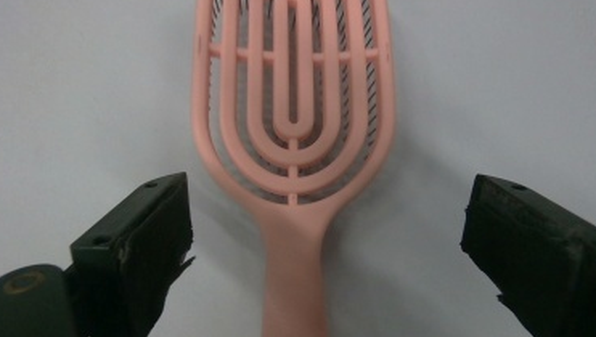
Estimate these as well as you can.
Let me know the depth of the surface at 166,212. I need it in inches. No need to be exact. Close to 3 in.
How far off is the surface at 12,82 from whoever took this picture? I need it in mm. Depth: 153 mm.
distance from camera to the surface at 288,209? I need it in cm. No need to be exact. That's 12 cm.
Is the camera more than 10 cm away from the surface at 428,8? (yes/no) Yes
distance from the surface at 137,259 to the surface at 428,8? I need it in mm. About 173 mm.
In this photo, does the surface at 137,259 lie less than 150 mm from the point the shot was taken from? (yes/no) Yes
